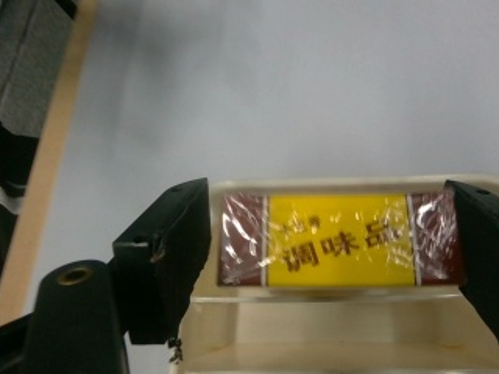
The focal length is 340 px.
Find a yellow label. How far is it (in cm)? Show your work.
Location: (339, 240)
Edge pixels: (268, 240), (410, 240)
Size in the image = 410 - 268 = 142 px
Actual size ≈ 3.5 cm
Depth = focal length * actual size / size in the image = 340 * 3.5 / 142 = 8.4 cm
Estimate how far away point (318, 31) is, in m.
0.261
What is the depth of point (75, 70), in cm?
25.6
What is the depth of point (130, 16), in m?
0.270
